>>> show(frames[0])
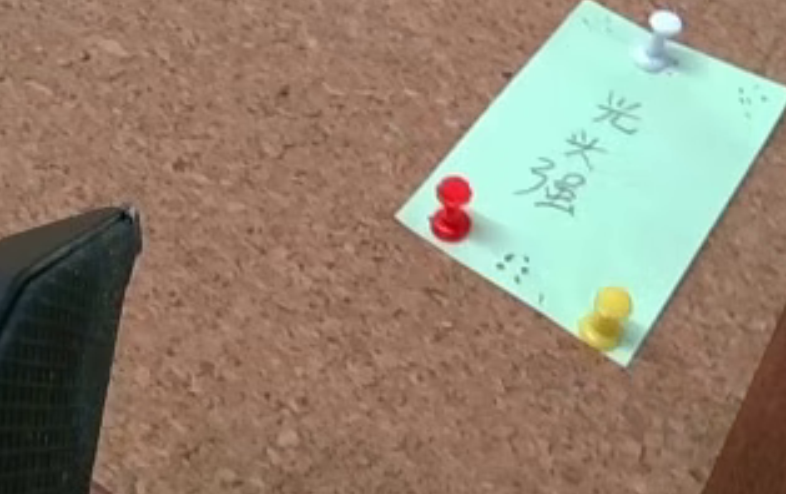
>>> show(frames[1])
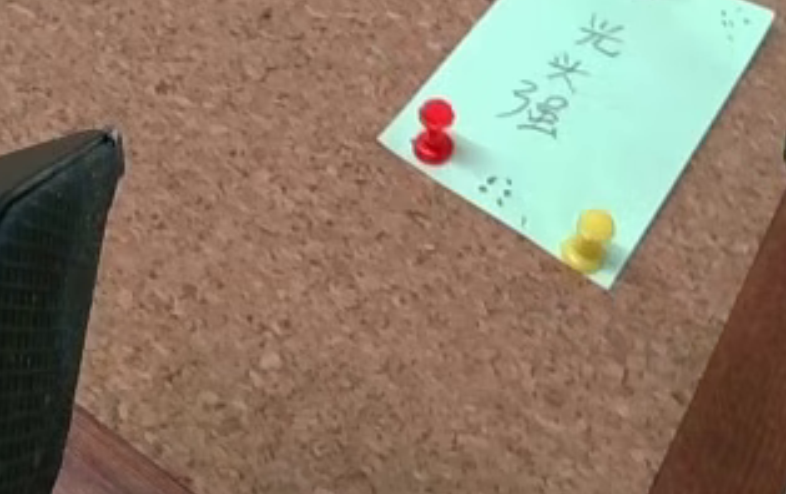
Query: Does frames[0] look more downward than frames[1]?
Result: no
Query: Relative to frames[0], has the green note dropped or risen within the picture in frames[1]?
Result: risen
